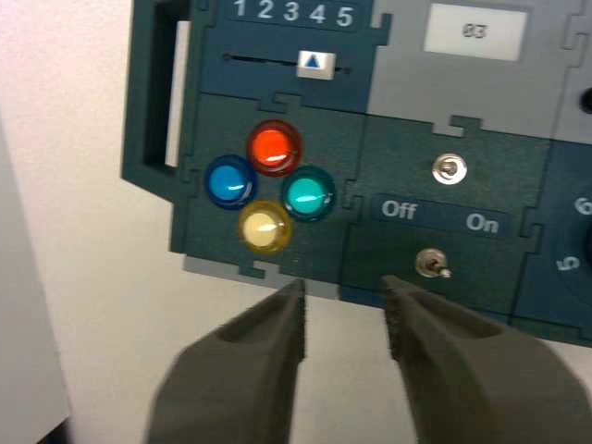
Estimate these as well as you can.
Looking at the bottom switch, how wide is it? [millimeters]
Answer:
18
Give me the depth of the bottom switch. [millimeters]
Answer:
234
